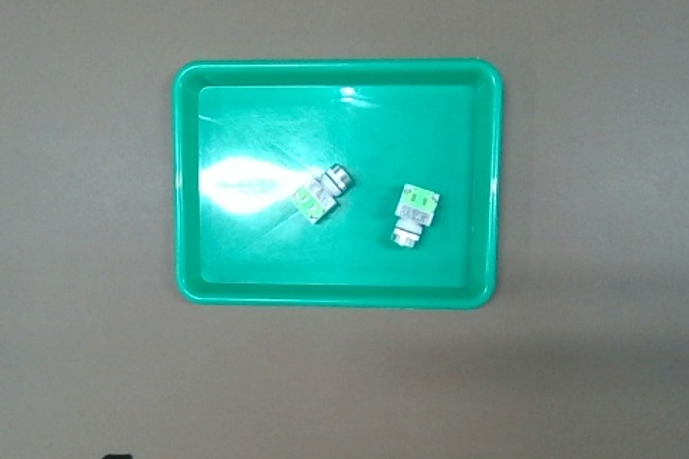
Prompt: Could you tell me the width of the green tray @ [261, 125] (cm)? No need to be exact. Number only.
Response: 33

